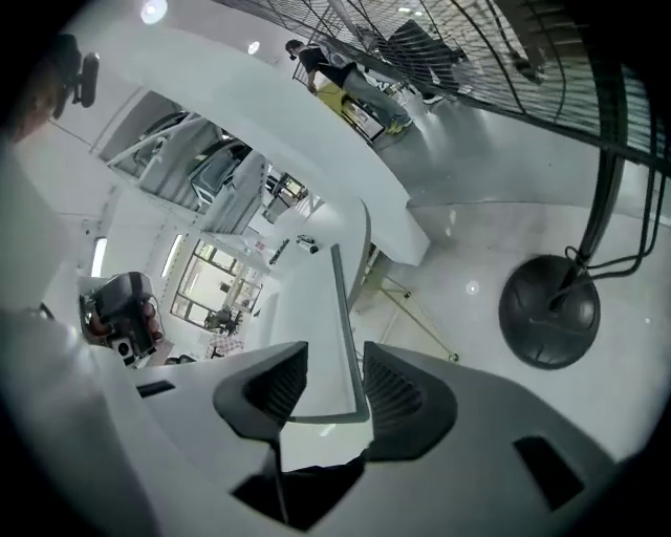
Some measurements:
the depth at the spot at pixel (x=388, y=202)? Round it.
27 inches
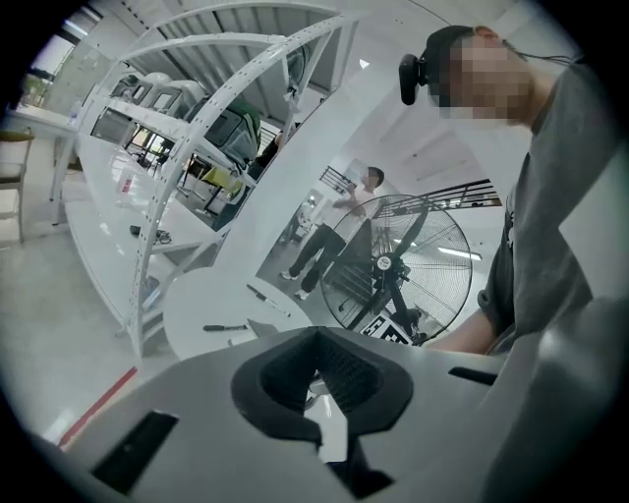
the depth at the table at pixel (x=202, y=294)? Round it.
14 inches
